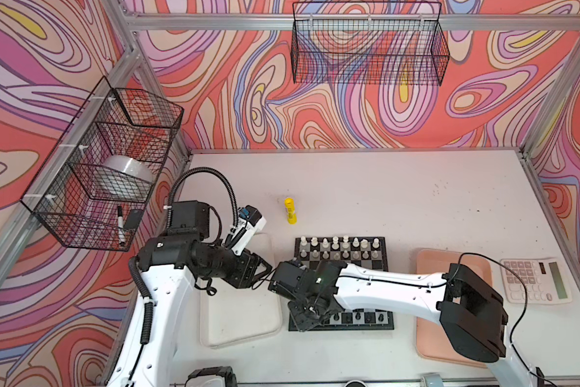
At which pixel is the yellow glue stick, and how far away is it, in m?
(289, 202), 0.989 m
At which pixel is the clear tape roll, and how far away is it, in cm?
(137, 168), 74.6 cm
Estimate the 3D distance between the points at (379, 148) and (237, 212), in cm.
70.8
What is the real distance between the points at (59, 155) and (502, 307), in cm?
84.6
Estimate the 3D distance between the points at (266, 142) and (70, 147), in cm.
60.6
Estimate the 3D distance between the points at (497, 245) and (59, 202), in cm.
103.0
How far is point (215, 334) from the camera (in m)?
0.85
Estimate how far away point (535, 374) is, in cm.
64.8
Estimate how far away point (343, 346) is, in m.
0.84
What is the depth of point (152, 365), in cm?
41.4
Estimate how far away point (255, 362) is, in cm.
83.0
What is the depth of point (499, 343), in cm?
51.1
